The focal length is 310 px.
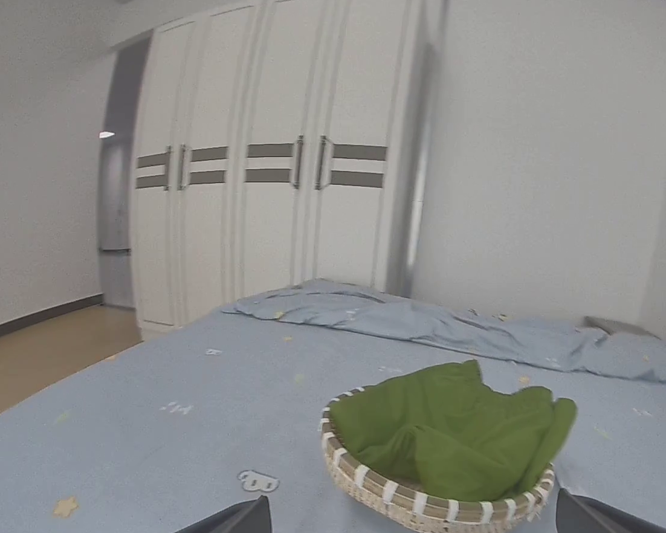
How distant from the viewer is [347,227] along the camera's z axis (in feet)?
4.821

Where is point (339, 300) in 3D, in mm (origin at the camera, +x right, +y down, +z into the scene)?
(22, 109, 1047)

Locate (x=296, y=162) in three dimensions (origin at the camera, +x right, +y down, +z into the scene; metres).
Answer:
(-0.180, -0.489, 1.526)

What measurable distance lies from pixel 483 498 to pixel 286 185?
1.509 m

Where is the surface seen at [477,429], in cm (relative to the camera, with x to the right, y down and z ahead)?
(17.9, 20.4, 33.0)

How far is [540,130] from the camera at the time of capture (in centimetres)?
158.0

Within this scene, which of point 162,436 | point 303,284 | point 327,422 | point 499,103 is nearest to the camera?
point 327,422

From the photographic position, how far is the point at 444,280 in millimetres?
1827

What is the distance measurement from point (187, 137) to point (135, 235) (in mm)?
680

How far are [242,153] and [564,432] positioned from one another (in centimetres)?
171.6

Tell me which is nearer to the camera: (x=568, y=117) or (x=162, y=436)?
(x=162, y=436)

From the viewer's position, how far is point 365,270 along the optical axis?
4.798 feet

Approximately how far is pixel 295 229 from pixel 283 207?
124 millimetres

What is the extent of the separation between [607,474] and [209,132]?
203.7cm

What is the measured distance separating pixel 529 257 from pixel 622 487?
5.370ft

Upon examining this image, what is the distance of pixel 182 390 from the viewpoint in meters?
0.535

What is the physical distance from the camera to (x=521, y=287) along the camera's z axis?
5.458 feet

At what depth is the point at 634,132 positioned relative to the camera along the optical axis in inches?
53.62

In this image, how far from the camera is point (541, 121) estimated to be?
1.574 metres

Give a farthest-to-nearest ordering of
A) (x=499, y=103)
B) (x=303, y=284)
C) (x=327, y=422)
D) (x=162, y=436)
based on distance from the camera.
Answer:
(x=499, y=103) > (x=303, y=284) > (x=162, y=436) > (x=327, y=422)

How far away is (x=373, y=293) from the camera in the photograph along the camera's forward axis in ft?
3.891

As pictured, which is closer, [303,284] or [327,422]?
[327,422]

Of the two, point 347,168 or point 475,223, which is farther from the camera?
point 475,223
